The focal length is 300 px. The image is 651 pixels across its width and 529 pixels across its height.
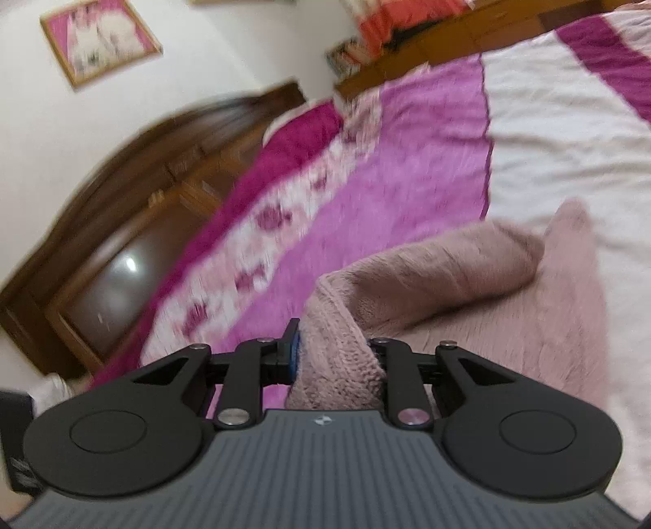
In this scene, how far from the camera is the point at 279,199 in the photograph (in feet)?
2.997

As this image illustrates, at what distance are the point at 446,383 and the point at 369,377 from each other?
0.025 metres

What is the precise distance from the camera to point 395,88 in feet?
3.327

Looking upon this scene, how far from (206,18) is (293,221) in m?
1.812

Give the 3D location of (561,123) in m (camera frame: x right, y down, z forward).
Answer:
(0.391, -0.216, 0.353)

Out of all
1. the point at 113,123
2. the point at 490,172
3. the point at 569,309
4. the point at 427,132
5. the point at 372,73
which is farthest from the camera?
the point at 372,73

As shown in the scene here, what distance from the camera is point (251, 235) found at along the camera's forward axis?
0.816 m

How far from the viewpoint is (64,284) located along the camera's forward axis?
2.509 ft

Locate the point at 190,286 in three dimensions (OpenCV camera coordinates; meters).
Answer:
(-0.335, 0.080, 0.704)

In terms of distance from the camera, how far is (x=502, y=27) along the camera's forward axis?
134.8cm

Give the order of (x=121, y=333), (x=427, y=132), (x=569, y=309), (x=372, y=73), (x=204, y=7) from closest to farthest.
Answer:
(x=569, y=309) < (x=427, y=132) < (x=121, y=333) < (x=204, y=7) < (x=372, y=73)

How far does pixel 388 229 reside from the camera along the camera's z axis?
476mm

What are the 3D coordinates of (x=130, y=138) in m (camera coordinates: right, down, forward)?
(-0.877, -0.525, 1.095)

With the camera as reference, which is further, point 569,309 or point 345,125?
point 345,125

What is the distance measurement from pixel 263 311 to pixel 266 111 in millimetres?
1533

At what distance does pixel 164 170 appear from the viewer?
1.187 m

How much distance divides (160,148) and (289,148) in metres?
0.619

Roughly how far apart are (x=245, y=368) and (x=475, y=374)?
0.217 ft

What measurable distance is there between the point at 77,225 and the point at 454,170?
47.05 inches

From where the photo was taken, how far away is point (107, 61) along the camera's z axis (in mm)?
1003

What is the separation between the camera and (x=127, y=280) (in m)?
0.908

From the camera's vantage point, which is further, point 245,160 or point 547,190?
point 245,160

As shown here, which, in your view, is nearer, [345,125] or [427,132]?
[427,132]
